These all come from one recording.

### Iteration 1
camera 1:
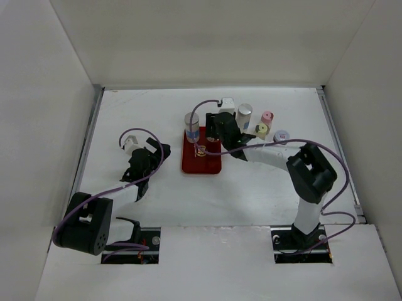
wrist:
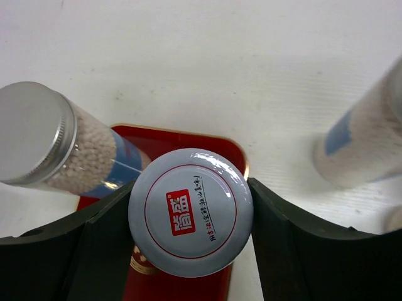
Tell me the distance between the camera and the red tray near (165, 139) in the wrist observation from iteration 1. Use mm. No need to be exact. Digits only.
272
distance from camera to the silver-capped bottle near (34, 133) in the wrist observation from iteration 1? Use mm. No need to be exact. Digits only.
128

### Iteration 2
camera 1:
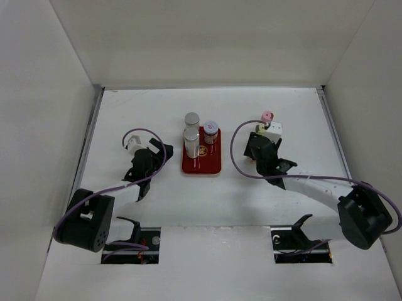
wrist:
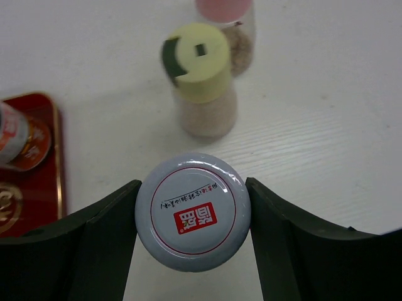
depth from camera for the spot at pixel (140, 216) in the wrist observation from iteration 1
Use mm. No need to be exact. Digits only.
120
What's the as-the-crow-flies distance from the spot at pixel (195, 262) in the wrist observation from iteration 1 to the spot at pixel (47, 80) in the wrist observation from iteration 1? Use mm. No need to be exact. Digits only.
334
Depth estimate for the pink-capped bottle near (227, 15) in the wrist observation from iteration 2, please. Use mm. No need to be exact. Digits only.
196
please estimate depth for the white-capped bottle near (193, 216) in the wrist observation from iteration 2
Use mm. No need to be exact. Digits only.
119
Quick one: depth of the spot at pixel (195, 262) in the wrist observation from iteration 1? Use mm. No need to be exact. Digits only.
115
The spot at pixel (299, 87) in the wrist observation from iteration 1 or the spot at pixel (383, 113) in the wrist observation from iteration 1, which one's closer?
spot at pixel (383, 113) in the wrist observation from iteration 1
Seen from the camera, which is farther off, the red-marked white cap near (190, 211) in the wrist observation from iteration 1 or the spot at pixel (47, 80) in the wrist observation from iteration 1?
spot at pixel (47, 80) in the wrist observation from iteration 1
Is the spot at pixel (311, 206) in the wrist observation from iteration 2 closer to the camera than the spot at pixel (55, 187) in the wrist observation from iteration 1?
no
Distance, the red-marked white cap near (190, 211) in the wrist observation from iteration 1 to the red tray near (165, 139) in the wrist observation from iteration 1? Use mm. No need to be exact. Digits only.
163
